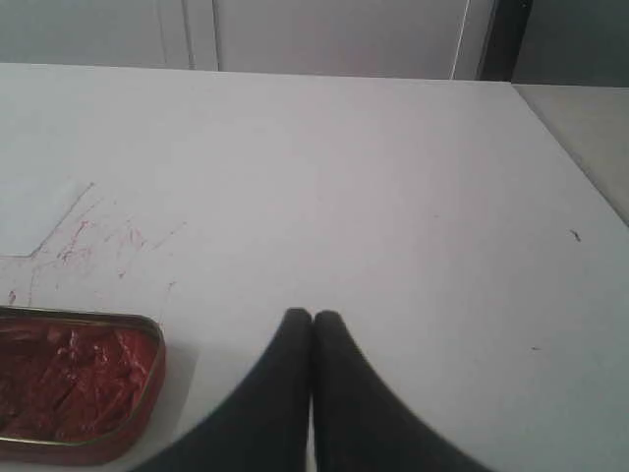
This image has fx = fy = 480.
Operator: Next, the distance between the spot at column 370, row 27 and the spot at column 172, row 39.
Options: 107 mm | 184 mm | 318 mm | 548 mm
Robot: 318 mm
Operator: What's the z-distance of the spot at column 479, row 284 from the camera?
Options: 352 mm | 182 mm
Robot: 352 mm
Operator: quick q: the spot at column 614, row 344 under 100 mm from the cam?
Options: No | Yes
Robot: No
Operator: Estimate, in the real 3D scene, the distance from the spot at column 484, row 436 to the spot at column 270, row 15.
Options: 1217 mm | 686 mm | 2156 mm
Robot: 686 mm
